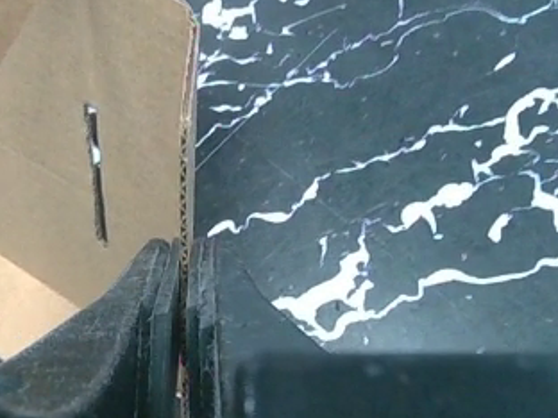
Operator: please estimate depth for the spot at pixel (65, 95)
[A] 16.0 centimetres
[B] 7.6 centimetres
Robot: A
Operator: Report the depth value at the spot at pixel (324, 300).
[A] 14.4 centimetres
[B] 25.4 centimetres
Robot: B
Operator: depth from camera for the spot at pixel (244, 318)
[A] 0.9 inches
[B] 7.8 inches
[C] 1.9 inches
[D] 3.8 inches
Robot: D
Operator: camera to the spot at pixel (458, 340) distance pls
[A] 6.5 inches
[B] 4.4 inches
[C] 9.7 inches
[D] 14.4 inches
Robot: C
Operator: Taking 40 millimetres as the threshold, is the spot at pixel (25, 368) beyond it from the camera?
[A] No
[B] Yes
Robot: B
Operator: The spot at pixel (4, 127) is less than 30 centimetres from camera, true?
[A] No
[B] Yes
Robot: B
